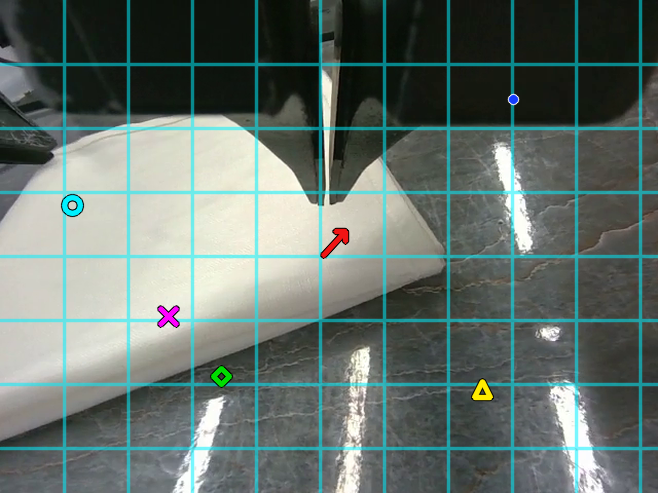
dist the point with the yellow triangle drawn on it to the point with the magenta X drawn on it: 12.2 centimetres
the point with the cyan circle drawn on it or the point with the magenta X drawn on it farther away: The point with the cyan circle drawn on it
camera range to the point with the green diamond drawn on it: 14.9 centimetres
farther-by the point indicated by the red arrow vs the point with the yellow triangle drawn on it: 5.4 centimetres
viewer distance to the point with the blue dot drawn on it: 3.4 centimetres
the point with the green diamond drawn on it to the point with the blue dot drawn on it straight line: 14.1 centimetres
